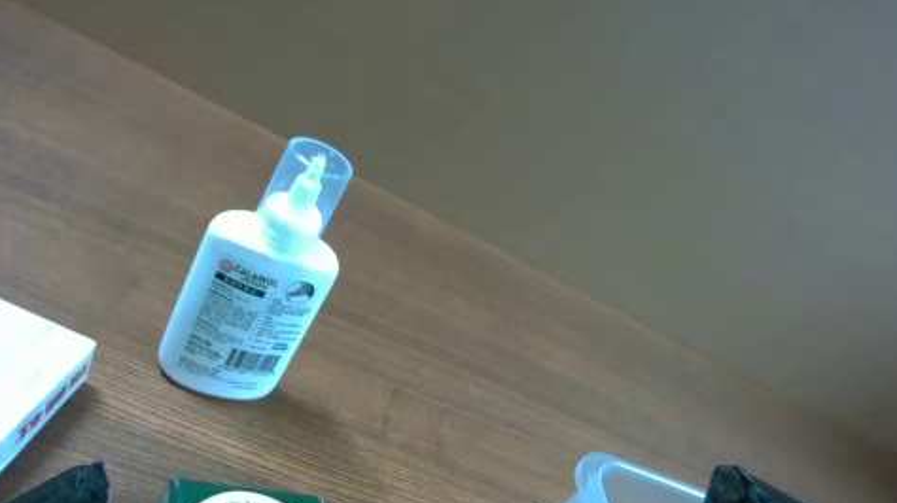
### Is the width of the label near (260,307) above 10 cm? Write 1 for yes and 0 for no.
0

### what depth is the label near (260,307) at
That's 11.1 in.

